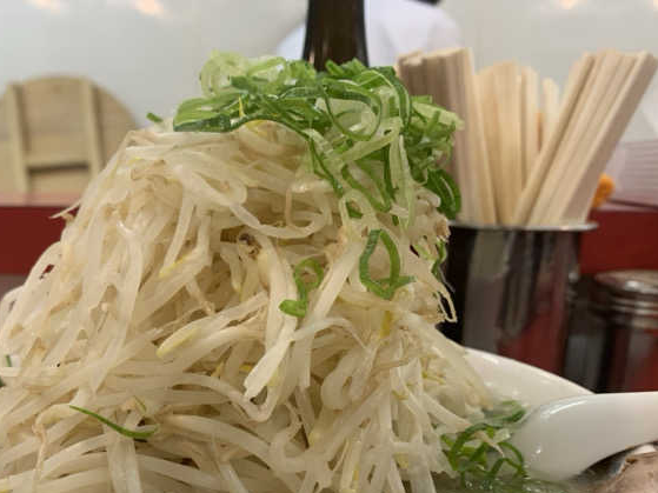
sensor-to-wooden chopstick bundle near [531, 131] distance	19 inches.
camera-to-spot at [165, 259] distance	9 inches.
depth of the spot at [183, 226]	9 inches.
the green onion garnish near [336, 124] depth estimate	9 inches.
